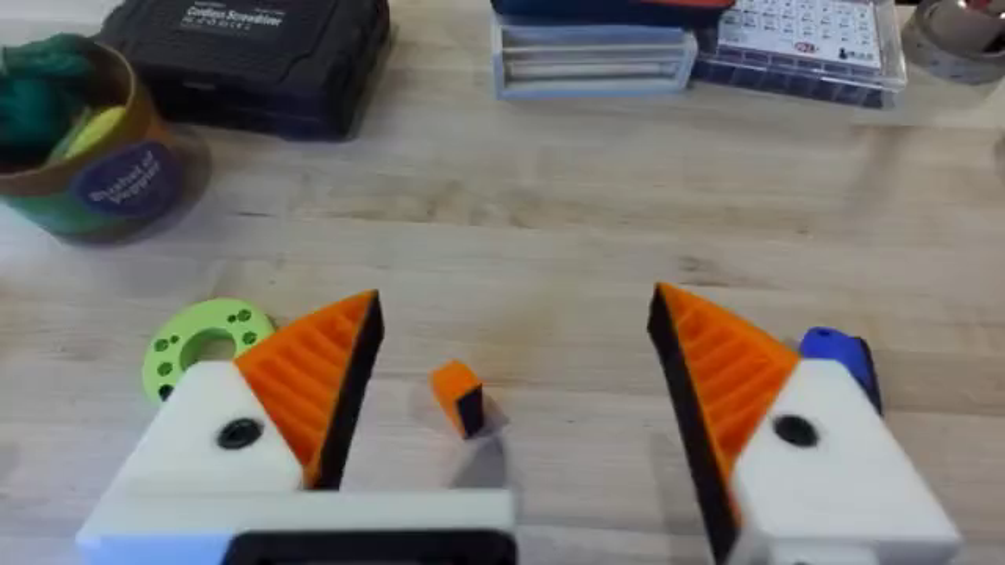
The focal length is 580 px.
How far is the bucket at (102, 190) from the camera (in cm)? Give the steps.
Physical size ≈ 12.7 cm
Edge pixels: (55, 234), (150, 97)
Size in pixels = √((150 - 55)² + (234 - 97)²) = 167 px
Depth = focal length × physical size / size in pixels = 580 × 12.7 / 167 = 44.1 cm
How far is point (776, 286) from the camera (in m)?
0.452
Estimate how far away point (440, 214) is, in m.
0.482
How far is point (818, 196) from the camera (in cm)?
49.4
